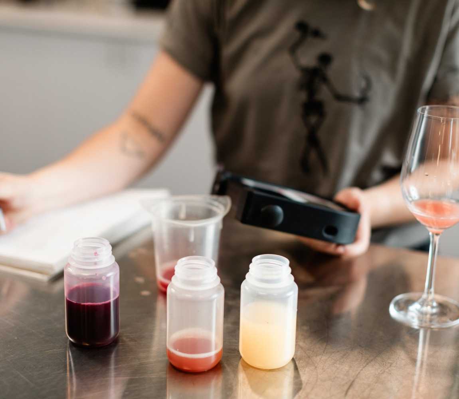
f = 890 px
What is the real-world size of the translucent plastic container at pixel 268,313 at its longest? I need it in m. Leave out the unit.
=> 0.096
width of the bottle with orange liquid at pixel 194,315? I need it in m. Leave out the unit.
=> 0.046
Find the depth of the translucent plastic container at pixel 268,313. I need it in m. Leave out the unit.
=> 0.747
What's the z-distance of the clear plastic beaker at pixel 185,230 from the camera? I need it in m. Leave out the unit.
=> 0.901
Would the bottle with purple liquid at pixel 92,293 make it through a 0.02 m-wide passage? (Y/N)
=> N
